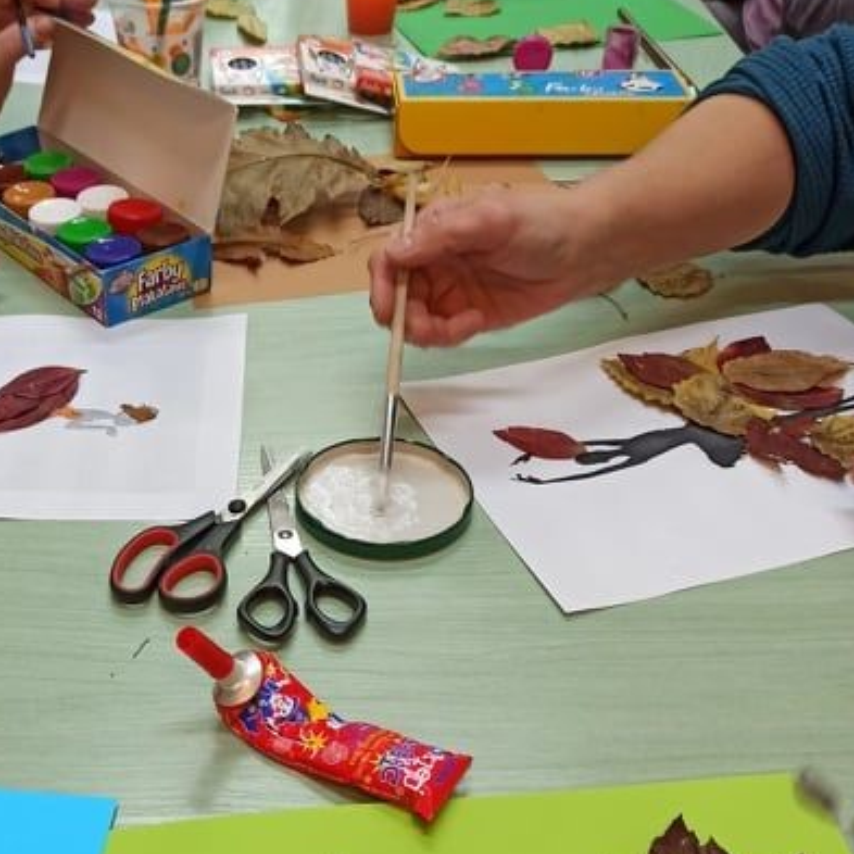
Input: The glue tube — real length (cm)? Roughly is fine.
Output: 12 cm
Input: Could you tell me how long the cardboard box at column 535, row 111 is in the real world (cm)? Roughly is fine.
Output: 18 cm
